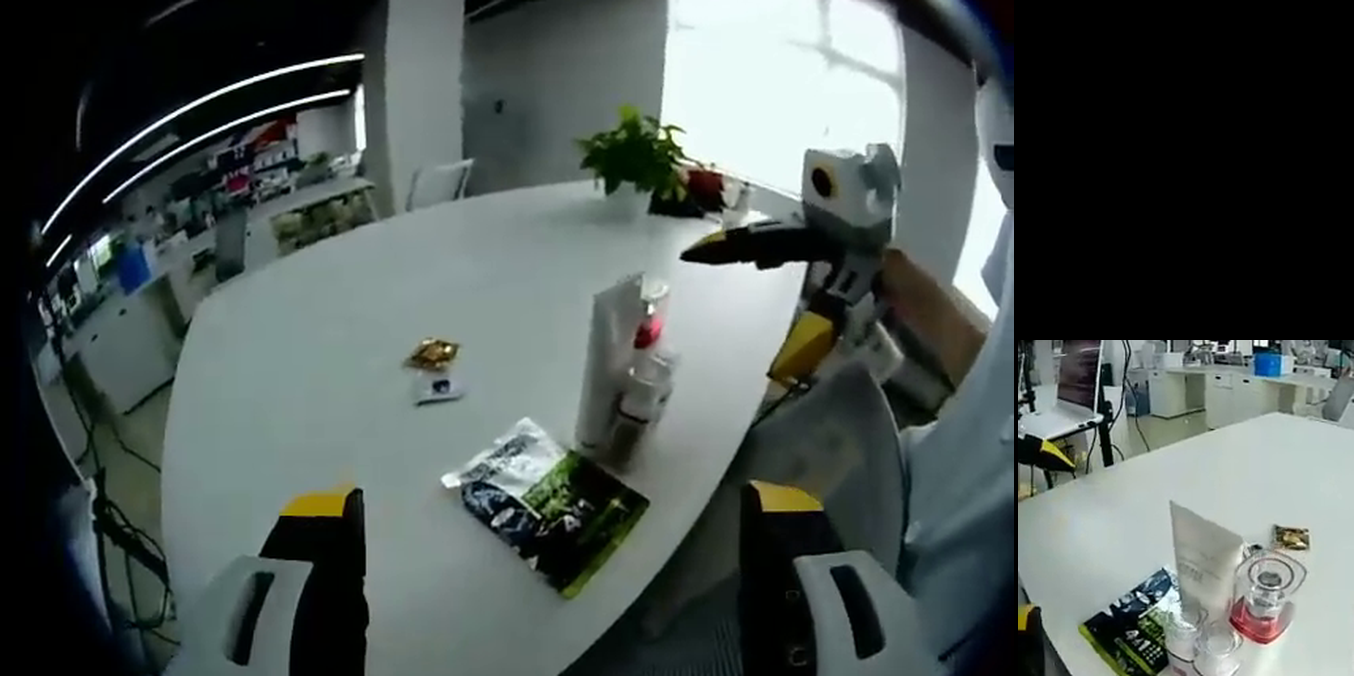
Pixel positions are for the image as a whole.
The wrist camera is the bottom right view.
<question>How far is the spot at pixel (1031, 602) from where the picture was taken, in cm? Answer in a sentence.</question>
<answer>The spot at pixel (1031, 602) appears at a camera distance of 33 cm.</answer>
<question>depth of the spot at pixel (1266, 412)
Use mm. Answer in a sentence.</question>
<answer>Along the camera's viewing axis, the spot at pixel (1266, 412) is 2616 mm out.</answer>
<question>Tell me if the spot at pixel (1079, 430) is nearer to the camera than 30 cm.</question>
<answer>no</answer>
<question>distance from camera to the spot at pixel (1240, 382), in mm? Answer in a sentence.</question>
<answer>In camera coordinates, the spot at pixel (1240, 382) has a depth of 2587 mm.</answer>
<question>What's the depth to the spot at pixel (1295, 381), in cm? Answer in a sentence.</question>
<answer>Looking through the camera, the spot at pixel (1295, 381) is about 229 cm away.</answer>
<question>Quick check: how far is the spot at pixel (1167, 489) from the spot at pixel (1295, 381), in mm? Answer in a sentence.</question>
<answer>The estimated distance from the spot at pixel (1295, 381) to the spot at pixel (1167, 489) is 2332 mm.</answer>
